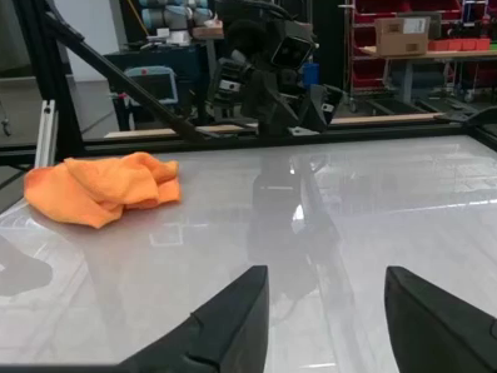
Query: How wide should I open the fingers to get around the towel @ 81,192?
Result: About 3.2 in, judging by the image.
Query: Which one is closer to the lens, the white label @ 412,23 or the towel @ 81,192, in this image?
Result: The towel is the nearer one.
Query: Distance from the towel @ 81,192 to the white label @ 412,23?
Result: Approximately 121.0 in.
